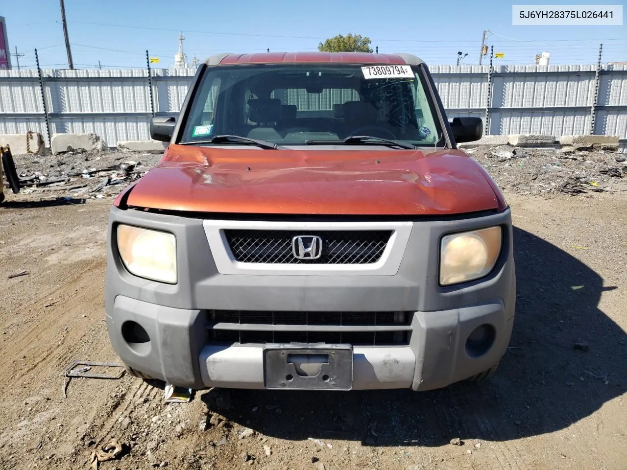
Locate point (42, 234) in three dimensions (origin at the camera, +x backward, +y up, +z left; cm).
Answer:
(-693, 1, 391)

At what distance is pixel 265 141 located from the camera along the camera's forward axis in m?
3.06

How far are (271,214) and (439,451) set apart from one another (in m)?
1.49

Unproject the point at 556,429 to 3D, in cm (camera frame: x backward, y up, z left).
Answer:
(-260, -105, -131)

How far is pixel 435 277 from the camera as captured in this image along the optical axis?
2072mm

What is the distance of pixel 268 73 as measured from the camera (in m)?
3.53

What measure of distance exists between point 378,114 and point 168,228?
1.89 metres

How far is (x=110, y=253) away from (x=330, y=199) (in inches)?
42.4

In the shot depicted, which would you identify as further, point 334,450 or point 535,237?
point 535,237

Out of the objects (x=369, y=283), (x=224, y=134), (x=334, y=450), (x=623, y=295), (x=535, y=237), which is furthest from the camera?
(x=535, y=237)

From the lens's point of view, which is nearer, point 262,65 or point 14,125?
point 262,65

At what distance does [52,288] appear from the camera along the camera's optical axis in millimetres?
4766

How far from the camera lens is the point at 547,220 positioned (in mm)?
7215

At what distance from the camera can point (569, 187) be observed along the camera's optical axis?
923 cm

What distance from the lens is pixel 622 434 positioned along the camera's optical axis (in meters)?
2.54

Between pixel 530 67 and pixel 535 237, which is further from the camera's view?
pixel 530 67

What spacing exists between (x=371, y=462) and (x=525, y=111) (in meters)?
17.3

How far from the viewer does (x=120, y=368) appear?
3178 mm

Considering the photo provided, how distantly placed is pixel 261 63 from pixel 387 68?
3.03ft

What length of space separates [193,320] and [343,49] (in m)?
32.9

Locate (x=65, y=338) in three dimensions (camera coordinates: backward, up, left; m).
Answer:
(-3.64, -0.79, 1.88)

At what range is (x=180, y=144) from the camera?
3172 millimetres

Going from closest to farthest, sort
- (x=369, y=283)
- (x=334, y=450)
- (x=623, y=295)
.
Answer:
(x=369, y=283)
(x=334, y=450)
(x=623, y=295)
